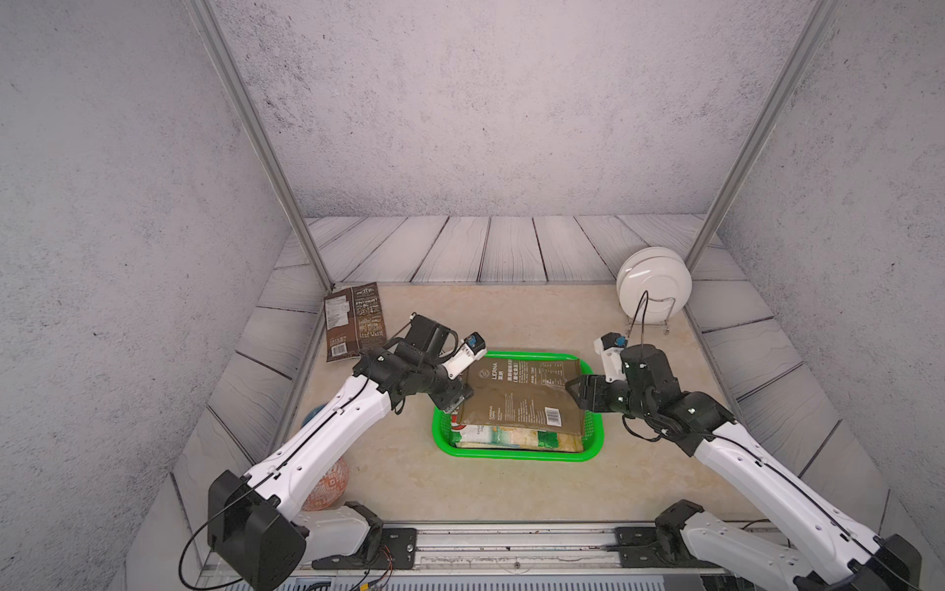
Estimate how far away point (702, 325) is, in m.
1.170
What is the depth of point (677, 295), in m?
1.030
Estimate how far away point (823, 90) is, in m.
0.737
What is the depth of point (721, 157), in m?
0.948
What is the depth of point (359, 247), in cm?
116.7
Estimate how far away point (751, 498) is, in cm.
47.2
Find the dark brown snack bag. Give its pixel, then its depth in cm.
(357, 306), 115.5 cm
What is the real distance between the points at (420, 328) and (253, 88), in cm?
69.8
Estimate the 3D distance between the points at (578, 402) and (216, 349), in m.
0.727
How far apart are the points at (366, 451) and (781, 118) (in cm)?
122.9
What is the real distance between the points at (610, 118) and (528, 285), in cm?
53.9
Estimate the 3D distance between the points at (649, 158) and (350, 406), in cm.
91.5
